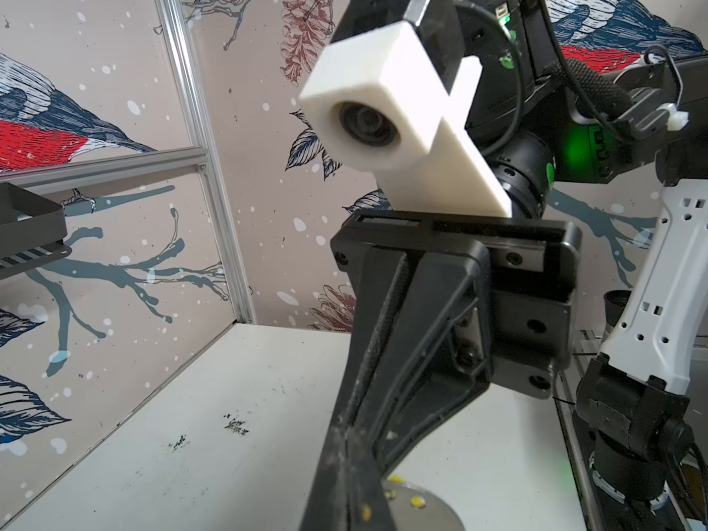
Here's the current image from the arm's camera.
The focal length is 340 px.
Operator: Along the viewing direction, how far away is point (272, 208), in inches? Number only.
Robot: 31.8
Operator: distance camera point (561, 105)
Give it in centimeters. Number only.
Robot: 19.1
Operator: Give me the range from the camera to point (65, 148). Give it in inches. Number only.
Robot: 21.7
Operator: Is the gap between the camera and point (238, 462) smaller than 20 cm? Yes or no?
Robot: no
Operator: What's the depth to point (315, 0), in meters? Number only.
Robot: 0.598
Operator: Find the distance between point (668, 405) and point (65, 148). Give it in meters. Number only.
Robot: 0.870
